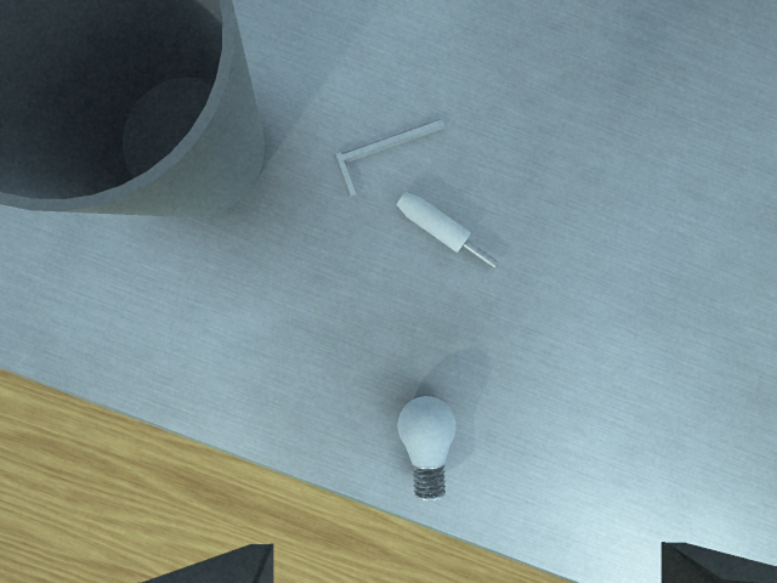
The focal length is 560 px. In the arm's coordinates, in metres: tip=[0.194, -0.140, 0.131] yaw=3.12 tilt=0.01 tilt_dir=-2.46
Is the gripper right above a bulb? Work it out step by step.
Bulb: at (427, 443)
Going straight down, the gripper lands at: (429, 457)
Offset right in the picture ~ -0.001 m
Offset up in the picture ~ 0.007 m
Picture right, in the arm's axes = (cos(yaw), sin(yaw)) = (cos(3.12), sin(3.12)) = (-1.000, 0.022)
Picture up, in the arm's axes = (-sin(yaw), cos(yaw)) = (-0.022, -1.000)
Move = offset right * picture right + offset up * picture up = -0.001 * (-1.000, 0.022) + 0.007 * (-0.022, -1.000) = (0.001, -0.007) m
Target = tip + move = (0.194, -0.140) + (0.001, -0.007) = (0.195, -0.147) m
Length of the move = sqrt(0.001**2 + (-0.007)**2) = 0.007 m
Lined up (within 0.02 m)? 0.007 < 0.02, so yes
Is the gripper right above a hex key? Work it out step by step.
Hex key: at (378, 147)
Going straight down, the gripper lands at: (429, 457)
Offset right in the picture ~ -0.021 m
Offset up in the picture ~ 0.133 m
Picture right, in the arm's axes = (cos(yaw), sin(yaw)) = (cos(3.12), sin(3.12)) = (-1.000, 0.022)
Picture up, in the arm's axes = (-sin(yaw), cos(yaw)) = (-0.022, -1.000)
Move = offset right * picture right + offset up * picture up = -0.021 * (-1.000, 0.022) + 0.133 * (-0.022, -1.000) = (0.018, -0.133) m
Target = tip + move = (0.194, -0.140) + (0.018, -0.133) = (0.212, -0.273) m
Length of the move = sqrt(0.018**2 + (-0.133)**2) = 0.134 m
Lined up (within 0.02 m)? 0.134 >= 0.02, so no
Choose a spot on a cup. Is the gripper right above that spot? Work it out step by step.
Cup: at (125, 107)
Going straight down, the gripper lands at: (429, 457)
Offset right in the picture ~ -0.130 m
Offset up in the picture ~ 0.147 m
Picture right, in the arm's axes = (cos(yaw), sin(yaw)) = (cos(3.12), sin(3.12)) = (-1.000, 0.022)
Picture up, in the arm's axes = (-sin(yaw), cos(yaw)) = (-0.022, -1.000)
Move = offset right * picture right + offset up * picture up = -0.130 * (-1.000, 0.022) + 0.147 * (-0.022, -1.000) = (0.127, -0.150) m
Target = tip + move = (0.194, -0.140) + (0.127, -0.150) = (0.321, -0.290) m
Length of the move = sqrt(0.127**2 + (-0.150)**2) = 0.197 m
Lined up (within 0.02 m)? 0.197 >= 0.02, so no
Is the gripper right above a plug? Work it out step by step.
Plug: at (441, 226)
Going straight down, the gripper lands at: (429, 457)
Offset right in the picture ~ 0.006 m
Offset up in the picture ~ 0.096 m
Picture right, in the arm's axes = (cos(yaw), sin(yaw)) = (cos(3.12), sin(3.12)) = (-1.000, 0.022)
Picture up, in the arm's axes = (-sin(yaw), cos(yaw)) = (-0.022, -1.000)
Move = offset right * picture right + offset up * picture up = 0.006 * (-1.000, 0.022) + 0.096 * (-0.022, -1.000) = (-0.008, -0.096) m
Target = tip + move = (0.194, -0.140) + (-0.008, -0.096) = (0.186, -0.236) m
Length of the move = sqrt((-0.008)**2 + (-0.096)**2) = 0.096 m
Lined up (within 0.02 m)? 0.096 >= 0.02, so no
